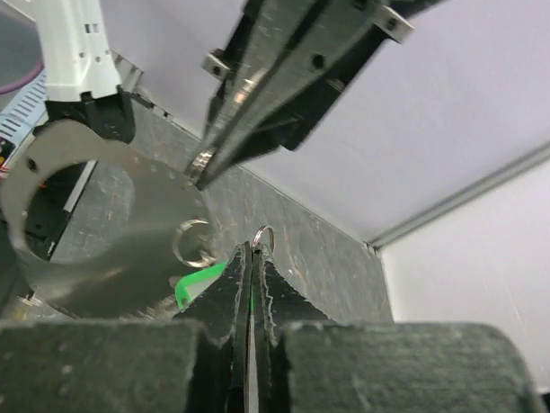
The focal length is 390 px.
The range from the camera to pixel x=518, y=154 is 85.1 cm.
The picture puts pixel x=478, y=40 at a depth of 67.6 cm.
Pixel x=381, y=281 has a depth from the camera of 94.4 cm.
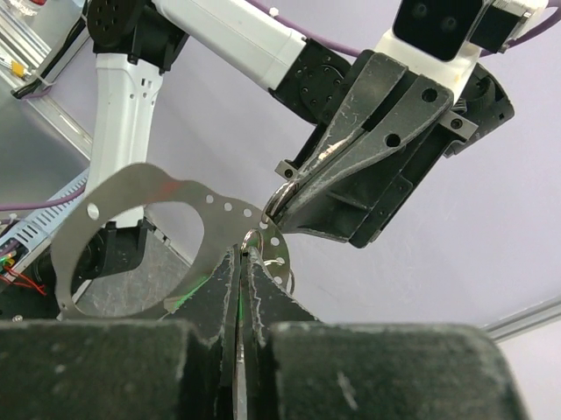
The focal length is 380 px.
The range from the camera to pixel x=483, y=170 is 72.6 cm.
The picture puts pixel x=322, y=178 at a depth of 18.2 cm.
Pixel x=284, y=145 has a depth from the camera of 71.1 cm.
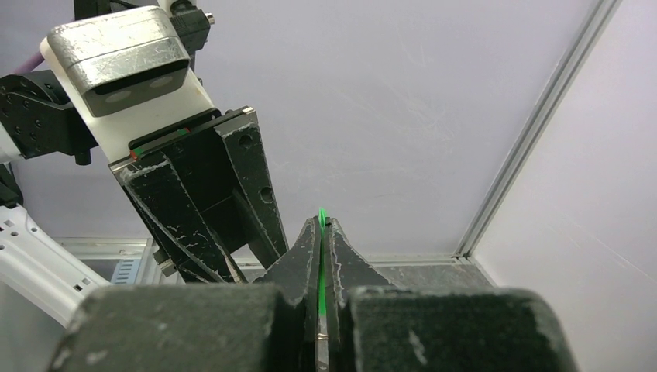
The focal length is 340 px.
The range from the camera to pixel x=376, y=65 is 61.3 cm.
The picture puts pixel x=402, y=240 at a depth of 87.8 cm.
Pixel x=521, y=217 has a depth from the camera of 79.5 cm.
